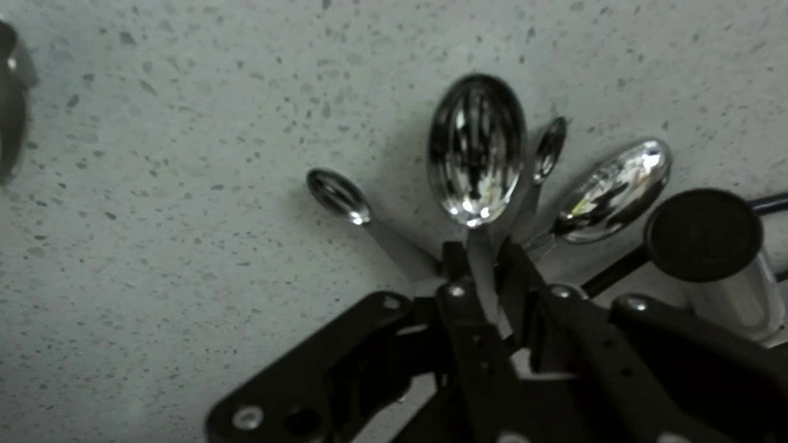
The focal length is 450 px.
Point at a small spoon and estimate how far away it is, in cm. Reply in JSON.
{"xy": [338, 195], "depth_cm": 14.4}
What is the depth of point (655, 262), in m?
0.152
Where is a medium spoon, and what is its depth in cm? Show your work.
Pixel: (615, 191)
Edge pixels: (568, 242), (666, 144)
Span in pixels = sqrt((666 - 568)^2 + (242 - 144)^2) = 139 px
Real span ≈ 4.6 cm
Depth = focal length * real span / span in pixels = 450 * 4.6 / 139 = 14.9 cm
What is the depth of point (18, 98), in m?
0.097
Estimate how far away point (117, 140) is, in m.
0.130
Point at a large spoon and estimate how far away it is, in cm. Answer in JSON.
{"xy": [476, 147], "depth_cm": 13.5}
